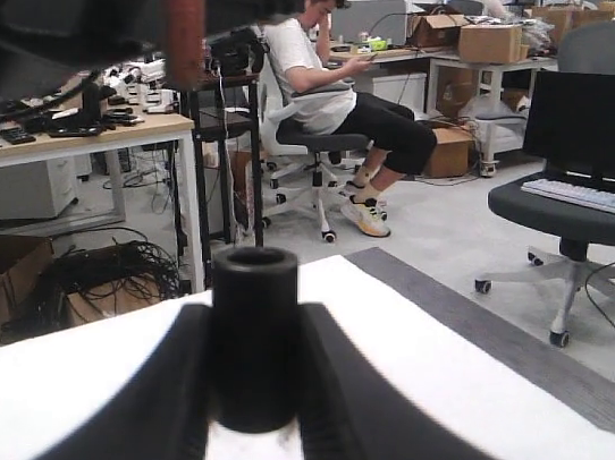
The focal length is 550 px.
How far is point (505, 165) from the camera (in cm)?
376.4
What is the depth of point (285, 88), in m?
2.57
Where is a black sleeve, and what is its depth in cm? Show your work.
Location: (254, 287)
Edge pixels: (254, 247), (254, 433)
Apparent size = 433 - 247 = 186 px
Physical size: about 3.6 cm
Depth = focal length * physical size / apparent size = 550 * 3.6 / 186 = 10.6 cm
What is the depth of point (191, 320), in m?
0.11
